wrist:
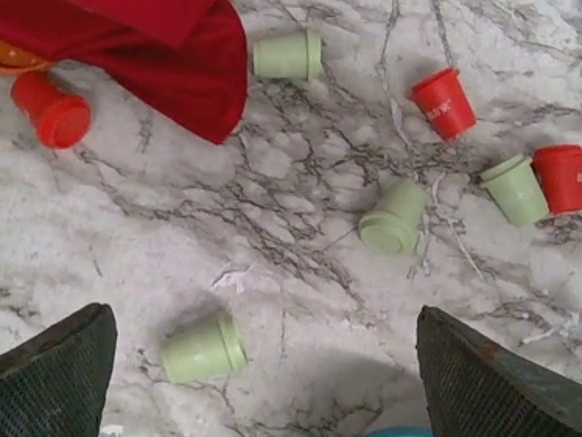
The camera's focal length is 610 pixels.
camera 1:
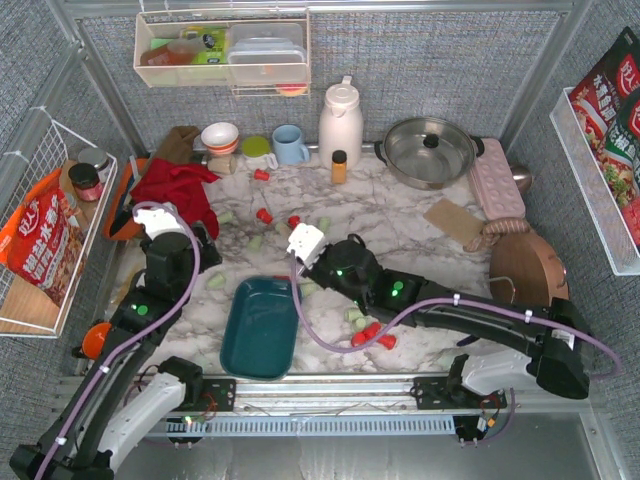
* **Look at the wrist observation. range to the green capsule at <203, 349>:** 325 millimetres
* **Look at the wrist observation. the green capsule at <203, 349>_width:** 44 millimetres
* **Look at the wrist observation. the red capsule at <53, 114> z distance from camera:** 347 millimetres
